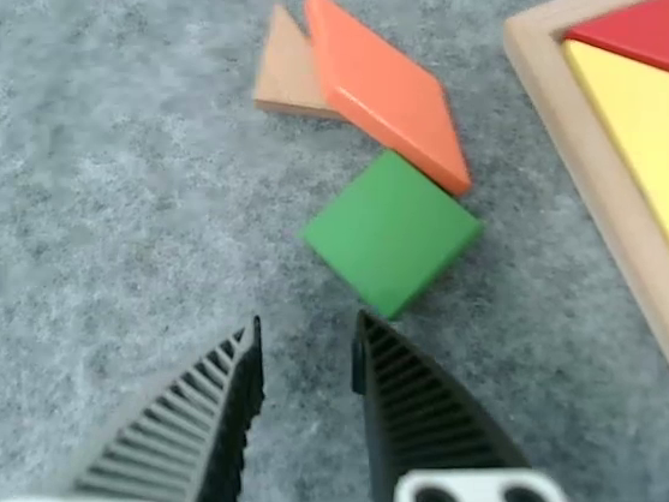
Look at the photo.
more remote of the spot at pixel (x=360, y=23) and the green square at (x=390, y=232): spot at pixel (x=360, y=23)
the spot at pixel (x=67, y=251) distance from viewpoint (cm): 15.7
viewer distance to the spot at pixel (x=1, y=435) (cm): 14.8
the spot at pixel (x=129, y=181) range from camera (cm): 16.0
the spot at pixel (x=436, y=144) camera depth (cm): 14.5
